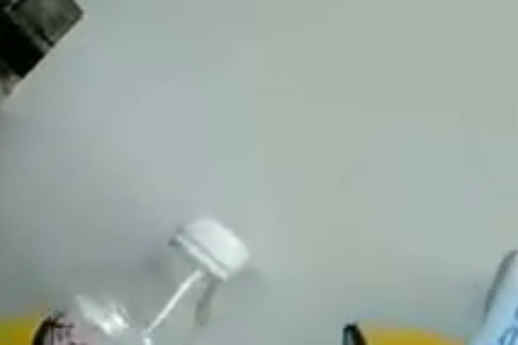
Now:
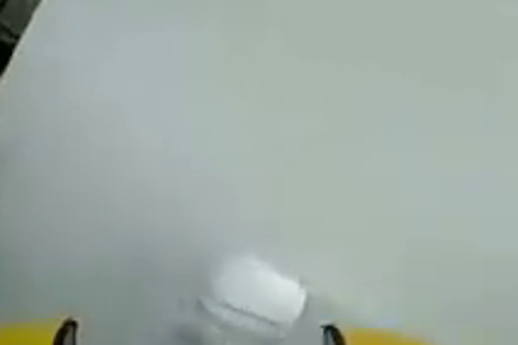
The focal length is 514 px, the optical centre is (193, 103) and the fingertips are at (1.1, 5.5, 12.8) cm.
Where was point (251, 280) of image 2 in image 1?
[212, 232]
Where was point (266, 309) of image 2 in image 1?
[220, 254]
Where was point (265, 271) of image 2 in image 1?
[221, 228]
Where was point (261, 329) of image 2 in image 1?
[213, 268]
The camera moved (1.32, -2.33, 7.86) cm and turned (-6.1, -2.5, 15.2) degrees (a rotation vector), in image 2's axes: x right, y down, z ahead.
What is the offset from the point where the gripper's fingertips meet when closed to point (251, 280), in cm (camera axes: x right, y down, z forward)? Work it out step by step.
Match in image 1: (212, 232)
Lens distortion: small
Corrected for the turn = (212, 232) rotated by (6.1, 2.5, -15.2) degrees = (259, 164)
Disparity in y = 164 - 280 = -116 px
Pixels from centre = 164 - 103 = 61 px
Depth = (focal length × move down - pixels from centre × move ahead) / disparity = (514 × (-2.33) - 61 × 7.86) / (-116) = (-1197.62 - 479.46) / (-116) = -1677.08 / (-116) = 14.5 cm
Right of the camera ≈ 1.7 cm
Down from the camera ≈ 5.3 cm
From the fingertips = (right, down, depth) - fingertips = (1.7, 5.3, 14.5) - (1.1, 5.5, 12.8) = (0.6, -0.2, 1.7) cm
Between the fingers? no
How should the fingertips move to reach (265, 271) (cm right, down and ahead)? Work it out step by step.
Match in image 1: (221, 228)
Lens distortion: small
Corrected for the turn = (221, 228) rotated by (6.1, 2.5, -15.2) degrees = (267, 158)
Disparity in y = 158 - 271 = -113 px
Pixels from centre = 158 - 103 = 55 px
Depth = (focal length × move down - pixels from centre × move ahead) / disparity = (514 × (-2.33) - 55 × 7.86) / (-113) = (-1197.62 - 432.3) / (-113) = -1629.92 / (-113) = 14.4 cm
Right of the camera ≈ 2.1 cm
Down from the camera ≈ 5.0 cm
From the fingertips = (right, down, depth) - fingertips = (2.1, 5.0, 14.4) - (1.1, 5.5, 12.8) = (1.0, -0.5, 1.6) cm
Between the fingers? no
